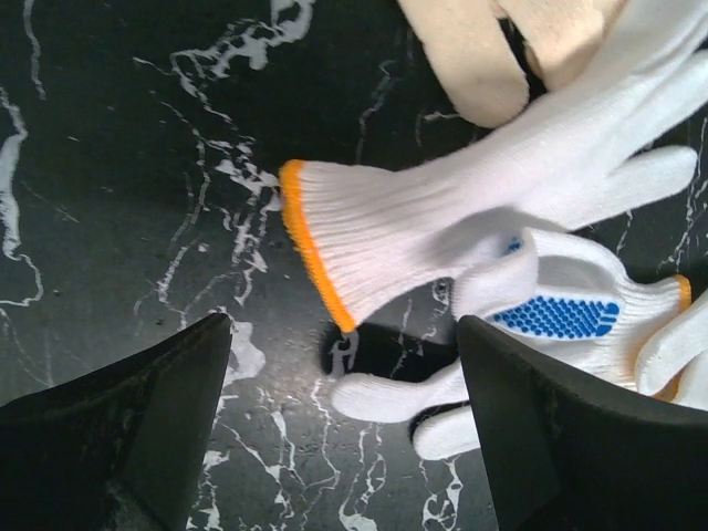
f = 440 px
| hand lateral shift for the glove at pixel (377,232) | 0.013 meters to the right |
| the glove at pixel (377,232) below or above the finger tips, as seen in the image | above |
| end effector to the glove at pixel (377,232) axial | 0.042 meters |
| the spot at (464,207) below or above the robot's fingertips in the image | above |
